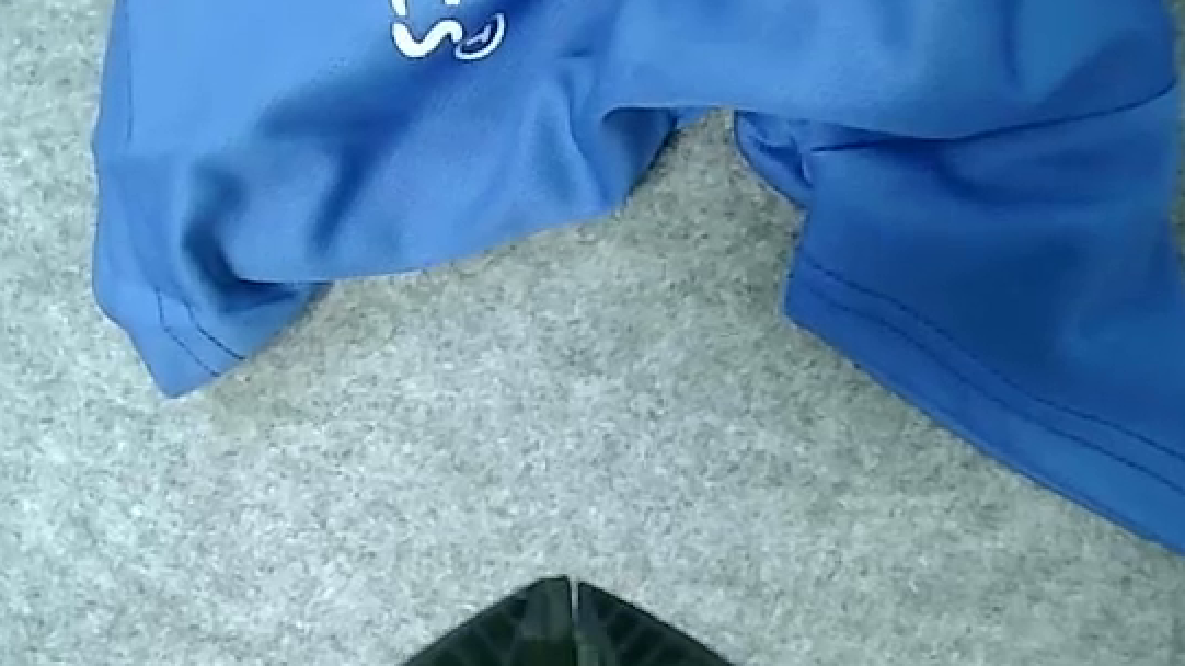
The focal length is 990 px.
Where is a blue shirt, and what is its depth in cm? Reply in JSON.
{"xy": [656, 62], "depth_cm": 16.6}
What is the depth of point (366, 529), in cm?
23.3
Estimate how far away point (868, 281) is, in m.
0.189
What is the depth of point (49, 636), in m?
0.246
